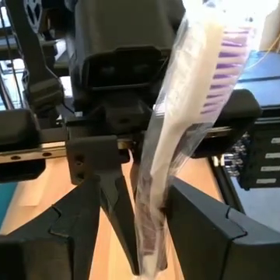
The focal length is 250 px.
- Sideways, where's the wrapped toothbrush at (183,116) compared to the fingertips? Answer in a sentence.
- To line the gripper up with the wrapped toothbrush at (183,116), it needs to move 1.5 centimetres to the right.
